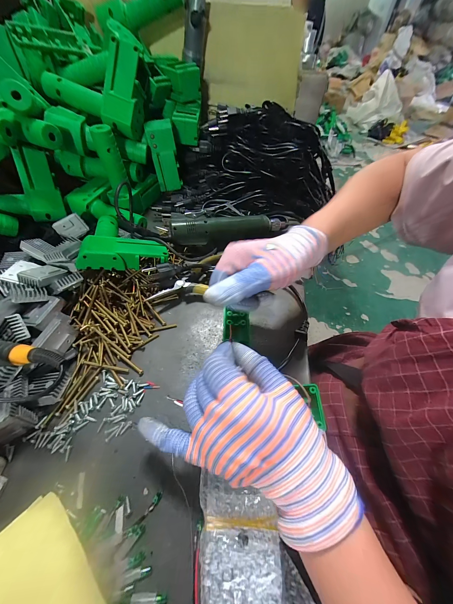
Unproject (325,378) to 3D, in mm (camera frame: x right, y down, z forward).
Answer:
(151, 116, 328)

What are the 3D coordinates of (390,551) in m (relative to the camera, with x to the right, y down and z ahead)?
(0.172, 0.262, 0.227)

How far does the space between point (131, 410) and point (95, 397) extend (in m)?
0.047

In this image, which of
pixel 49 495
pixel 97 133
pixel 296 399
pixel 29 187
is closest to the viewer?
pixel 296 399

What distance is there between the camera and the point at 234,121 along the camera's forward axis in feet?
1.440

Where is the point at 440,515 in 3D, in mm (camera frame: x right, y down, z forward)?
(175, 174, 176)

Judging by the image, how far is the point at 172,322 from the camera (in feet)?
1.017

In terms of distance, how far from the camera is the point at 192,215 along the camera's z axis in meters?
0.372

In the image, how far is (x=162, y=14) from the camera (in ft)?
1.330

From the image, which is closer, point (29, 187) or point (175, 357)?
point (175, 357)

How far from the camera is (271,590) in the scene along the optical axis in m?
0.161

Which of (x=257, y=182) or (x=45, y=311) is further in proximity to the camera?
(x=257, y=182)

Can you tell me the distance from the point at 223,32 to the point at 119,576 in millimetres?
854

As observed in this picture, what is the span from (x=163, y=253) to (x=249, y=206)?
0.821 feet

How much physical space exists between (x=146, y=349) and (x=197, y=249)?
0.199 meters

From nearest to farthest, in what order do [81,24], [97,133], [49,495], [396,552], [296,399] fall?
[296,399]
[49,495]
[396,552]
[97,133]
[81,24]

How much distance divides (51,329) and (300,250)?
0.286 metres

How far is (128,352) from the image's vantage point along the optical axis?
0.910 feet

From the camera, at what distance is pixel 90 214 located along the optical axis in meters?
0.403

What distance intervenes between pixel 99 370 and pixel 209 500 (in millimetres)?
183

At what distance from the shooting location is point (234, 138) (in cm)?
45.3

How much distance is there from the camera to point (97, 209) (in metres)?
0.410
